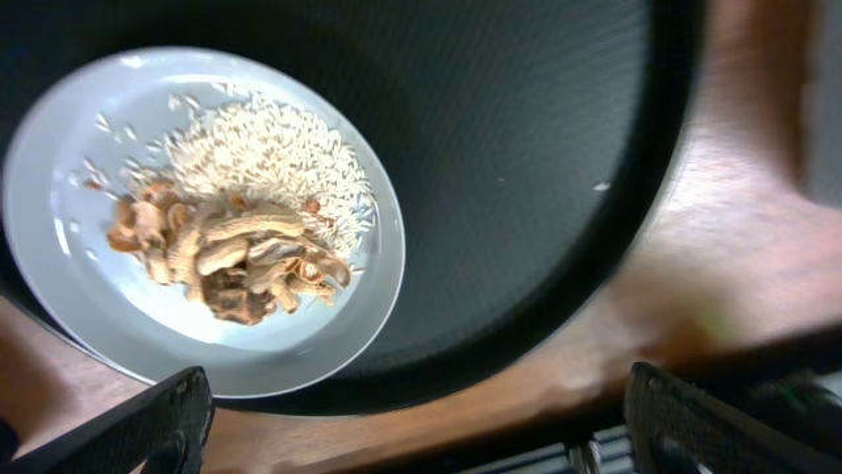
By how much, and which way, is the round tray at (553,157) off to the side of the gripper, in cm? Should be 7.1 cm right.
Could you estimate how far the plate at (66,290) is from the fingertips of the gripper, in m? 0.220 m from the fingertips.
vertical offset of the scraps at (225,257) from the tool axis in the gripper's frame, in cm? Go 2.7 cm down.
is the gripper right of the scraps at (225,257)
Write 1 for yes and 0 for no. 1
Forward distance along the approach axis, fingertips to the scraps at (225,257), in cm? 10.9 cm along the approach axis.
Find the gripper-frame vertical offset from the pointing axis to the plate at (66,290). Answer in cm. It's 4.8 cm down.
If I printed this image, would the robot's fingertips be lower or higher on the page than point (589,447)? In the image, the robot's fingertips appear higher than point (589,447).
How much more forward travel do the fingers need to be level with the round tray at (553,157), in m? 0.154 m.
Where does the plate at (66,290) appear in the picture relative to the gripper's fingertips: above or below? The plate at (66,290) appears above the gripper's fingertips in the picture.
